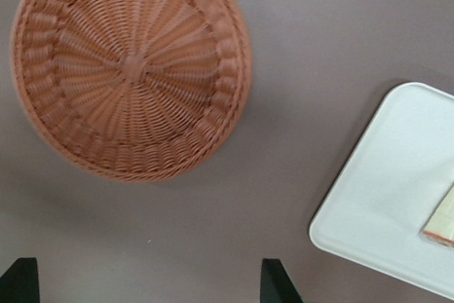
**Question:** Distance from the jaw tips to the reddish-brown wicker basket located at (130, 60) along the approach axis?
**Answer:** About 35.1cm.

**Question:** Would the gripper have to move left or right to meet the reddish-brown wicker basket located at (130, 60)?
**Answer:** Left.

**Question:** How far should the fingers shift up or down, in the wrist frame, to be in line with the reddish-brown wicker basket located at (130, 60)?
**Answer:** 10.2cm up.

